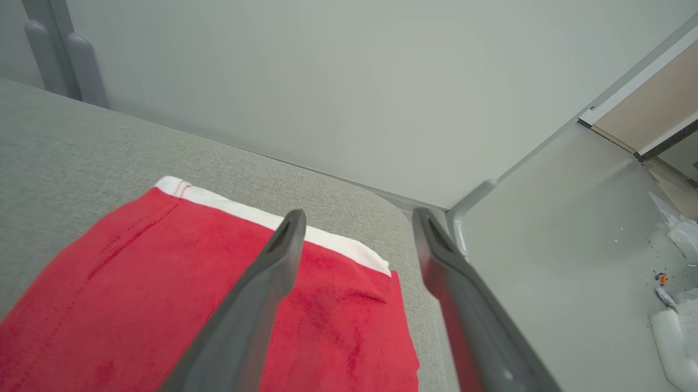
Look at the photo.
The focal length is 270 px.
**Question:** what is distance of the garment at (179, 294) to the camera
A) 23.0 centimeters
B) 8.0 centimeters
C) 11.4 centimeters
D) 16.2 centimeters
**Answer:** D)

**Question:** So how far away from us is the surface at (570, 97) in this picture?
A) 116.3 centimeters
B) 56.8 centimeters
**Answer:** B)

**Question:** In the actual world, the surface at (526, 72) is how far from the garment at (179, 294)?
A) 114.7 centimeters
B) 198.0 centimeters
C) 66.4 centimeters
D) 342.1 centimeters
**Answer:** C)

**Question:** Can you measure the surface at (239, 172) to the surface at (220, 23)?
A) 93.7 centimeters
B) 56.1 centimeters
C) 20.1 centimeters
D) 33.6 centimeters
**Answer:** D)

